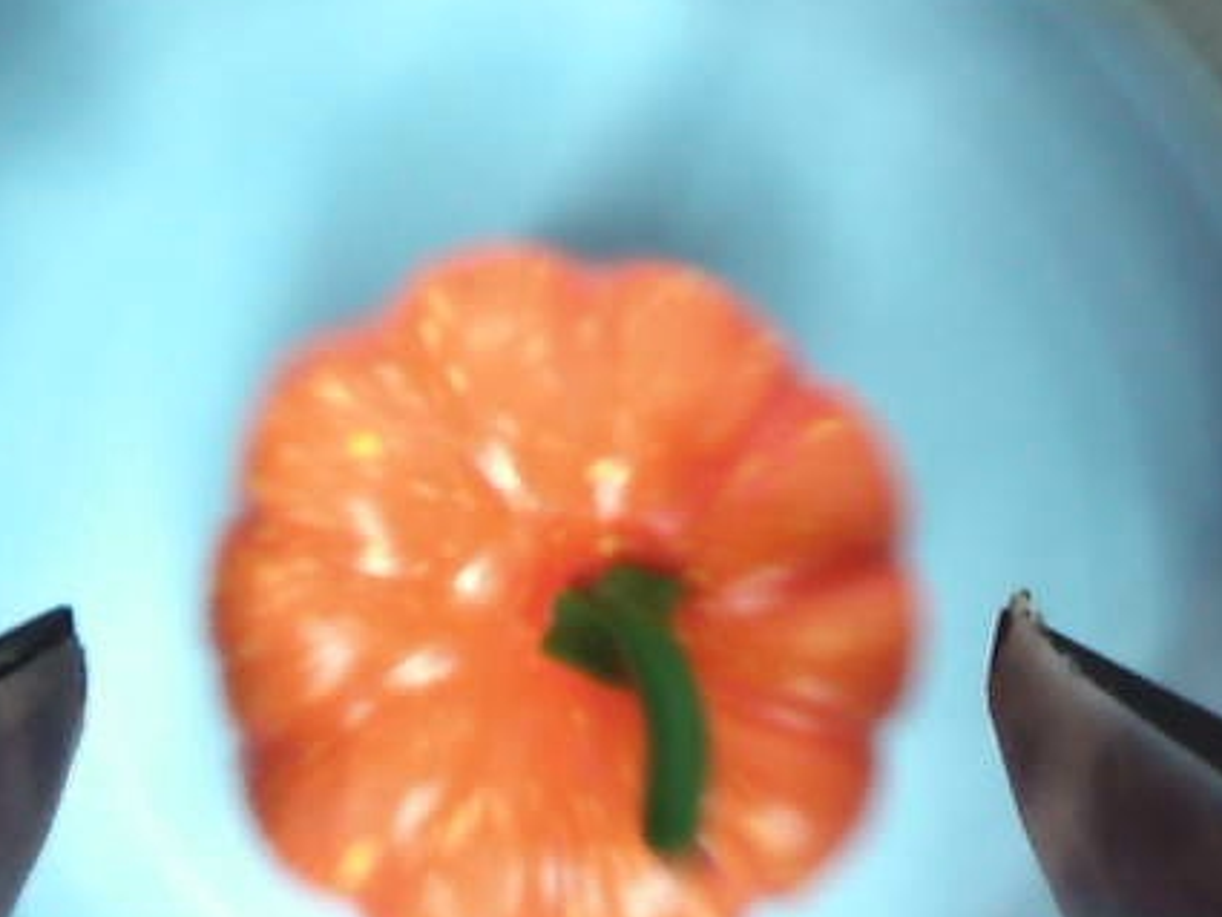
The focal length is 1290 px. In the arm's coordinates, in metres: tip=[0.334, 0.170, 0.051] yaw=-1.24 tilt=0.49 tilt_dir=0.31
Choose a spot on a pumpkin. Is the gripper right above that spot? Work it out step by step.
Pumpkin: pixel (564, 602)
Where the gripper would land: (542, 643)
Offset right in the picture ≈ 0.002 m
Offset up in the picture ≈ 0.005 m
Picture right, in the arm's axes = (cos(yaw), sin(yaw)) = (cos(-1.24), sin(-1.24)) = (0.325, -0.946)
Picture up, in the arm's axes = (-sin(yaw), cos(yaw)) = (0.946, 0.325)
Move = offset right × picture right + offset up × picture up = 0.002 × (0.325, -0.946) + 0.005 × (0.946, 0.325) = (0.005, 0.000) m
Target = tip + move = (0.334, 0.170) + (0.005, 0.000) = (0.339, 0.170) m
Distance to move = √(0.005² + 0.000²) = 0.005 m
Lined up (within 0.02 m)? 0.005 < 0.02, so yes
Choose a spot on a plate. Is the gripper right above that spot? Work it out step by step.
Plate: pixel (35, 283)
Where the gripper would land: (542, 643)
Offset right in the picture ≈ -0.068 m
Offset up in the picture ≈ 0.043 m
Picture right, in the arm's axes = (cos(yaw), sin(yaw)) = (cos(-1.24), sin(-1.24)) = (0.325, -0.946)
Picture up, in the arm's axes = (-sin(yaw), cos(yaw)) = (0.946, 0.325)
Move = offset right × picture right + offset up × picture up = -0.068 × (0.325, -0.946) + 0.043 × (0.946, 0.325) = (0.019, 0.078) m
Target = tip + move = (0.334, 0.170) + (0.019, 0.078) = (0.353, 0.248) m
Distance to move = √(0.019² + 0.078²) = 0.080 m
Lined up (within 0.02 m)? 0.080 ≥ 0.02, so no
